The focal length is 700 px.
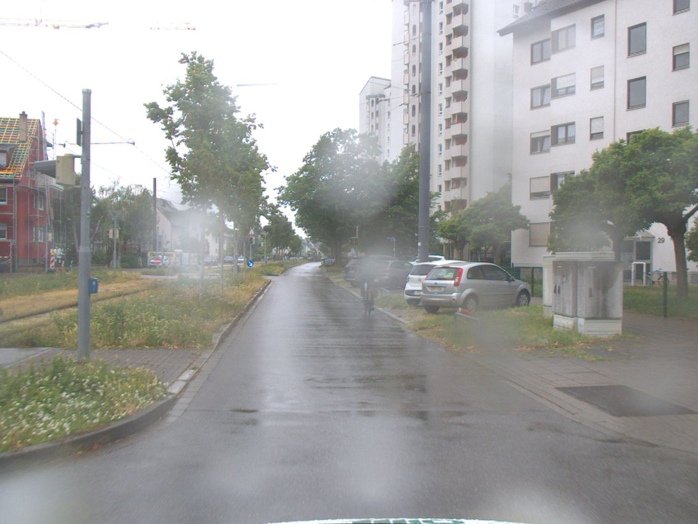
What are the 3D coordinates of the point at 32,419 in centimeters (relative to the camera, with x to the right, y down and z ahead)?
(-259, 123, 586)

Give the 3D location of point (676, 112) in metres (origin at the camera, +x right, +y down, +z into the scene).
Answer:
(16.81, -7.28, 35.59)

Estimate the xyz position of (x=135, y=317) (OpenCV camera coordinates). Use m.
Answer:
(-3.85, 0.95, 12.82)

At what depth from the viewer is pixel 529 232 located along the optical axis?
147 ft

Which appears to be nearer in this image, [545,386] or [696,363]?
[545,386]

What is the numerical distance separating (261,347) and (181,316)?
131 inches

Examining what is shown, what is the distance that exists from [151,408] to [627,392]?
211 inches

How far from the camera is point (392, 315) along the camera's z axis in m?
19.6

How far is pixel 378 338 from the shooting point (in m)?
20.2

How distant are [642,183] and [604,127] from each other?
20.7 meters

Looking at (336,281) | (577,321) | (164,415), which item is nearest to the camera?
(164,415)

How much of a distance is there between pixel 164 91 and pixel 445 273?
9017mm

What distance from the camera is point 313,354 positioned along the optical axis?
1118 cm

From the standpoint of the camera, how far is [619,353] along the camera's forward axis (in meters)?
11.2

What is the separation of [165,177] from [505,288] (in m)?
10.1

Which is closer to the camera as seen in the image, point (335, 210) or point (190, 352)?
point (190, 352)

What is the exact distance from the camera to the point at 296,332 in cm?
1427

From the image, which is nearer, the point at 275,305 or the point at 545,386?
the point at 545,386

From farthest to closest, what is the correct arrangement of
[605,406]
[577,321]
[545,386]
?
[577,321] > [545,386] > [605,406]

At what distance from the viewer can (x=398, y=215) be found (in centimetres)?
7514

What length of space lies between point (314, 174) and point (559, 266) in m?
61.8

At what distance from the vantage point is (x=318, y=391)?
8.18 meters

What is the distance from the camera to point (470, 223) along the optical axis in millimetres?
43398
